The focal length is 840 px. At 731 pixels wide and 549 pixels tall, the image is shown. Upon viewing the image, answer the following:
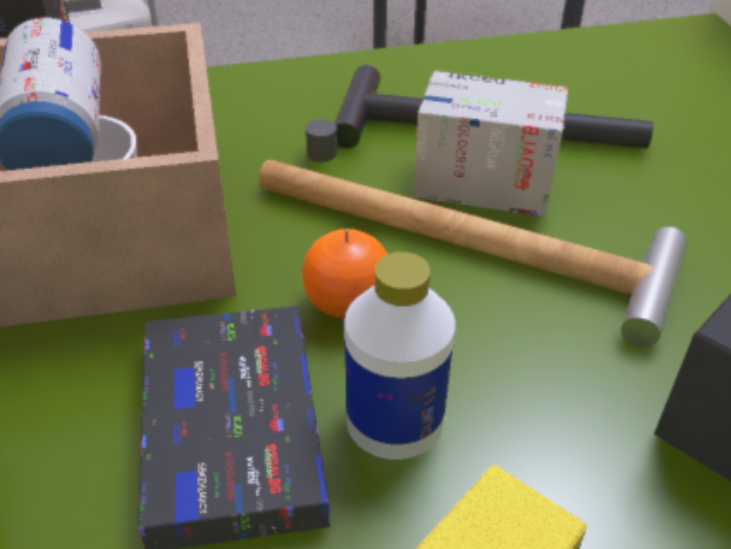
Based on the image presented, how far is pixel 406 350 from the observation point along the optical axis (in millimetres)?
453

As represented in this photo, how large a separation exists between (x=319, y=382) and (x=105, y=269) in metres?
0.169

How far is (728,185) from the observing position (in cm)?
73.4

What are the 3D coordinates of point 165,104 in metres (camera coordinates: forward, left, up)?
(0.716, 0.169, 0.144)

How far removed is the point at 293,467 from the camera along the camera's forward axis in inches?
18.74

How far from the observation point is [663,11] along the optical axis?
2494mm

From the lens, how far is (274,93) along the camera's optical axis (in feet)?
2.771

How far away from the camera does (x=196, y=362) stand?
1.761 feet

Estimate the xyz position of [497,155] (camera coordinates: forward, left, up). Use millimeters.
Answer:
(670, -105, 94)

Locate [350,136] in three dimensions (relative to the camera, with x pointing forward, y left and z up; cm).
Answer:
(76.3, 1.4, 12.4)

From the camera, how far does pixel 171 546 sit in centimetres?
46.2

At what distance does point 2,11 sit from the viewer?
700 millimetres

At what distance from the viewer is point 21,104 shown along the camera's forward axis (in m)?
0.543
